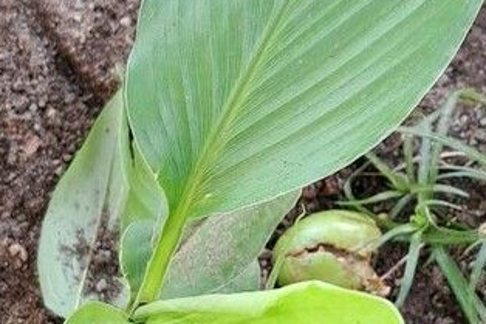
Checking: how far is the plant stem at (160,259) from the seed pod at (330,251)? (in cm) 7.4 centimeters
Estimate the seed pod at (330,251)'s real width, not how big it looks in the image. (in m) I'd put it at 0.034 meters.
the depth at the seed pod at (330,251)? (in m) 0.490 meters, roughly.
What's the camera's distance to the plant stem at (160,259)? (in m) Estimated at 0.437 meters.
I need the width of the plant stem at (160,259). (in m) About 0.005 meters.
